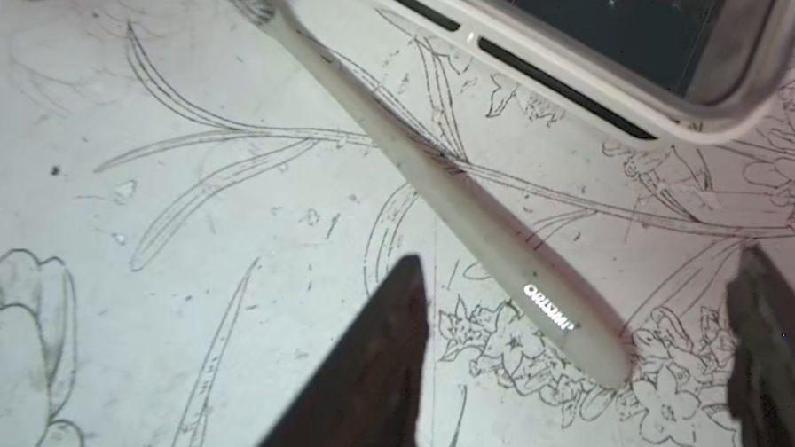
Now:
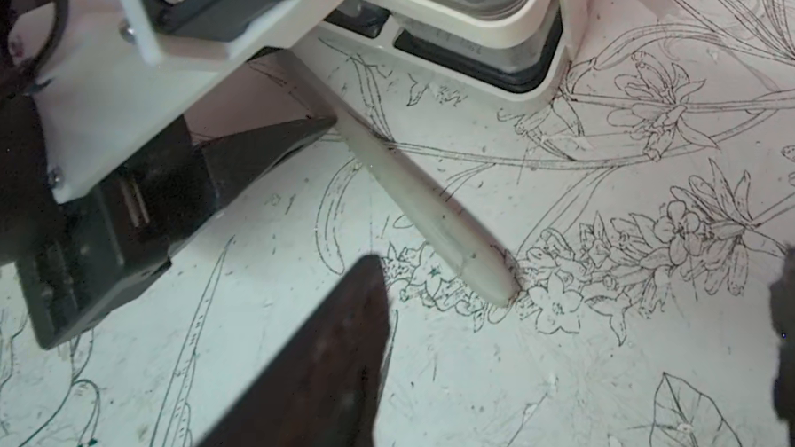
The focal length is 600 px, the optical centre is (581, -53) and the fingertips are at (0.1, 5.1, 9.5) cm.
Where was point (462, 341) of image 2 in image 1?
[546, 438]
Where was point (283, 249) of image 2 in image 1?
[321, 284]
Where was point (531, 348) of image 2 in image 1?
out of view
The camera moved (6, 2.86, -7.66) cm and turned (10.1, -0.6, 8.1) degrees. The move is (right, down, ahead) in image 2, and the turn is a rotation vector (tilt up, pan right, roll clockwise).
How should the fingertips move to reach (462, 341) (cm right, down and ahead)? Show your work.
Same point in image 1: (546, 438)
Lens distortion: small
With the camera's turn undone = (546, 438) rotated by (-10.1, 0.6, -8.1) degrees = (637, 646)
Parallax in y = 646 - 341 = 305 px
Pixels from centre = 646 - (-53) = 699 px
Depth = (focal length × move down - pixels from centre × move ahead) / parallax = (600 × 2.86 - 699 × (-7.66)) / 305 = (1716 - (-5354.34)) / 305 = 7070.34 / 305 = 23.2 cm
Right of the camera ≈ -4.6 cm
Down from the camera ≈ 14.2 cm
From the fingertips = (right, down, depth) - fingertips = (-4.6, 14.2, 23.2) - (0.1, 5.1, 9.5) = (-4.7, 9.1, 13.7) cm
Between the fingers? no
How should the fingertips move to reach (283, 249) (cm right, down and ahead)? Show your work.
Same point in image 1: (321, 284)
Lens distortion: small
With the camera's turn undone = (321, 284) rotated by (-10.1, 0.6, -8.1) degrees = (359, 478)
Parallax in y = 478 - 249 = 229 px
Pixels from centre = 478 - (-53) = 531 px
Depth = (focal length × move down - pixels from centre × move ahead) / parallax = (600 × 2.86 - 531 × (-7.66)) / 229 = (1716 - (-4067.46)) / 229 = 5783.46 / 229 = 25.3 cm
Right of the camera ≈ -12.6 cm
Down from the camera ≈ 11.9 cm
From the fingertips = (right, down, depth) - fingertips = (-12.6, 11.9, 25.3) - (0.1, 5.1, 9.5) = (-12.7, 6.8, 15.8) cm
Between the fingers? no
